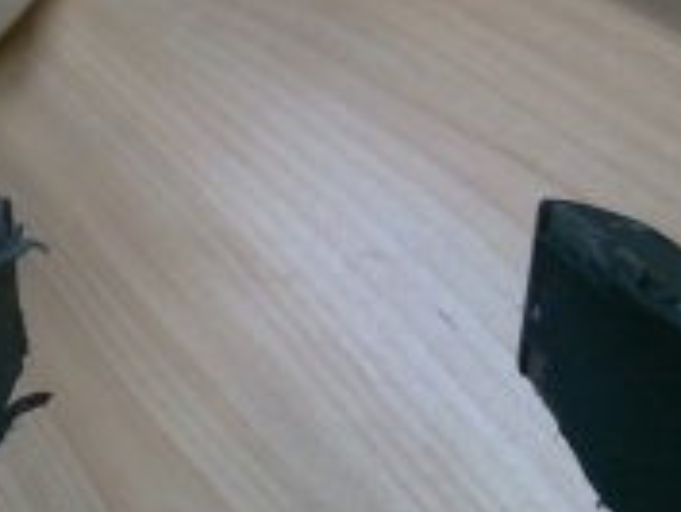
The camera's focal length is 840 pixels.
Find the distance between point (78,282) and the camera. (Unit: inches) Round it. About 9 in.
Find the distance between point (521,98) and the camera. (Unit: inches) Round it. About 9 in.
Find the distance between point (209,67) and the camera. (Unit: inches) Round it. About 10 in.
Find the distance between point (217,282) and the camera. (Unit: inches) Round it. About 9 in.
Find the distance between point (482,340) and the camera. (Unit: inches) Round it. About 8 in.
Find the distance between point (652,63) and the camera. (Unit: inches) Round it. About 9 in.
